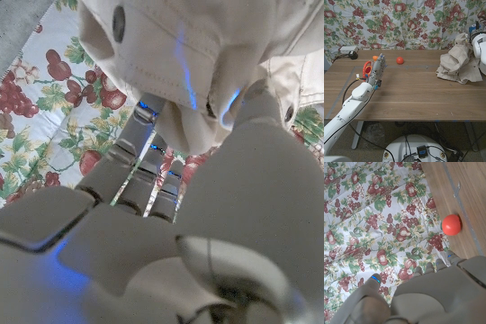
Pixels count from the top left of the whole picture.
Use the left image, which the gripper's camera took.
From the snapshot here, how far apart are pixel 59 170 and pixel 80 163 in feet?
0.160

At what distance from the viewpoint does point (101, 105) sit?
469 mm

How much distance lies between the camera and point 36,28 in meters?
0.450

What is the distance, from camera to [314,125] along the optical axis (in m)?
0.414

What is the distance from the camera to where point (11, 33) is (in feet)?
1.506

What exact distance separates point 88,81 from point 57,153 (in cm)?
16.4

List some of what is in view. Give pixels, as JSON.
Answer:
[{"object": "jacket", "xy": [172, 54]}]

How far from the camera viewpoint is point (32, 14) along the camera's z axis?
17.78 inches

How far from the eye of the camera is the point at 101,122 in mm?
465

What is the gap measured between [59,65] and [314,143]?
581 millimetres

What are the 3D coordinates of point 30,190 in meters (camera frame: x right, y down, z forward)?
(-0.287, 0.061, 0.481)

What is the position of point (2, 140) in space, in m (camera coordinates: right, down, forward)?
(-0.332, -0.041, 0.472)

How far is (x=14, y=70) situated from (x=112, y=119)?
0.679 ft

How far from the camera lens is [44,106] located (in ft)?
1.542

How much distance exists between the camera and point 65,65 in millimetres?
461
